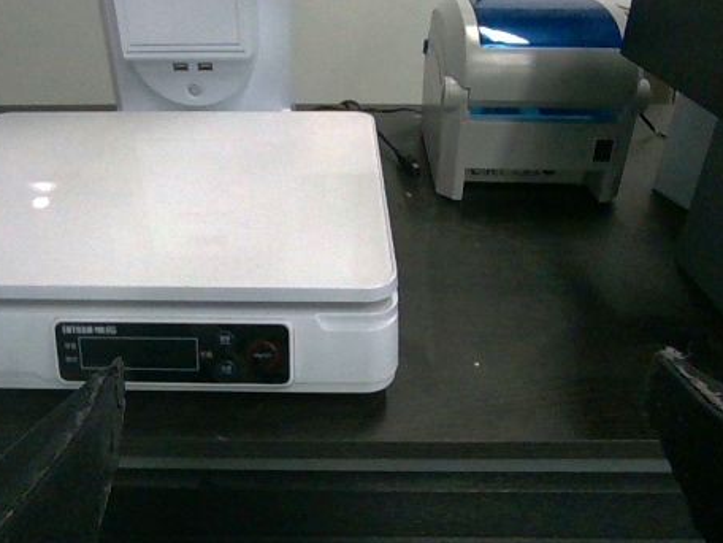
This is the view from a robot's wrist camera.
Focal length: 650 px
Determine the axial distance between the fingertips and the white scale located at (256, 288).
Roughly 217 millimetres
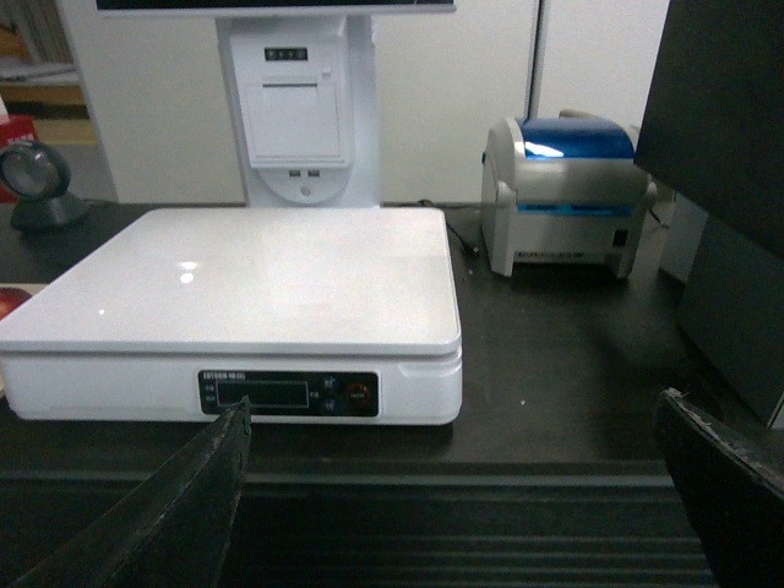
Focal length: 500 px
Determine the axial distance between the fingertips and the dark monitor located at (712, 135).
Roughly 318 millimetres
